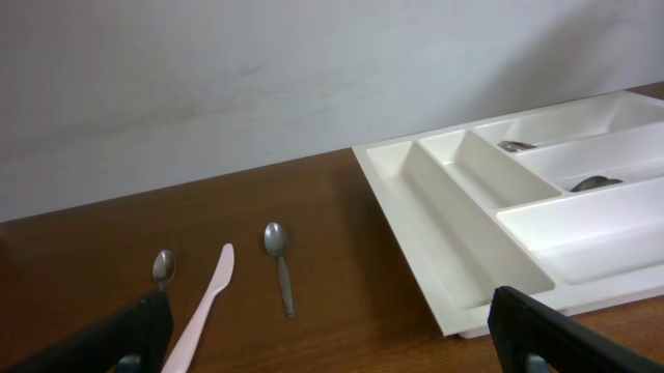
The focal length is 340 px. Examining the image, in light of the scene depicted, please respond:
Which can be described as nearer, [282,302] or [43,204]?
[282,302]

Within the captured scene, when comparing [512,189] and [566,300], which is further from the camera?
[512,189]

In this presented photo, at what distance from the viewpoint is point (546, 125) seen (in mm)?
509

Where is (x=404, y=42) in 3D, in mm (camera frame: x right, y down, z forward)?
(120, -242, 564)

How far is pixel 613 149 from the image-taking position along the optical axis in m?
0.417

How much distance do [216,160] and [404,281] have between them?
0.426 m

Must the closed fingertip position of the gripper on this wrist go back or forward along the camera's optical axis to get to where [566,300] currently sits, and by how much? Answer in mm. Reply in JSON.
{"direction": "forward", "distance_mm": 131}

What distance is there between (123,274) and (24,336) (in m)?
0.101

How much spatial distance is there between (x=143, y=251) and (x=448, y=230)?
386 mm

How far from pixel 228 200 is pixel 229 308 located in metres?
0.223

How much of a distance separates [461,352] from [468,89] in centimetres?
49.6

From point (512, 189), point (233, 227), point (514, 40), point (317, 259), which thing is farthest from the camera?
point (514, 40)

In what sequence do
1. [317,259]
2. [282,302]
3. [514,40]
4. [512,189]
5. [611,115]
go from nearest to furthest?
[282,302] < [317,259] < [512,189] < [611,115] < [514,40]

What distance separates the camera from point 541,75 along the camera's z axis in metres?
0.619

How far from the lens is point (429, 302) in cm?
24.0

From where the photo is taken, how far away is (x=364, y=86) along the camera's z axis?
1.928 feet

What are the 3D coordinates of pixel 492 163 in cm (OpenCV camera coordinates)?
(21.0, -3.2, 44.2)

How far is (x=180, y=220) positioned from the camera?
0.495 meters

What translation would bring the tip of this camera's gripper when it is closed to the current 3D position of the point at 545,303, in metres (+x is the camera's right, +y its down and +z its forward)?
(0.145, 0.045, 0.131)

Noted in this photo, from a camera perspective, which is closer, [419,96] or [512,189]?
[512,189]

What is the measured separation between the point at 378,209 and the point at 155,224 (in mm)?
328

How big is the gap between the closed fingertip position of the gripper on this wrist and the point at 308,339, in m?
0.213

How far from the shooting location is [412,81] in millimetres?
594

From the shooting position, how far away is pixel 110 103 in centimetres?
54.3

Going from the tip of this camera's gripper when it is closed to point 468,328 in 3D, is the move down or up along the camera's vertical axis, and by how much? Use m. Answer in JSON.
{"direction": "down", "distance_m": 0.059}

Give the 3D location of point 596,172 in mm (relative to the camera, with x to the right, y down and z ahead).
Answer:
(333, -19, 422)

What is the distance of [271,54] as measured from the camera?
1.784 feet
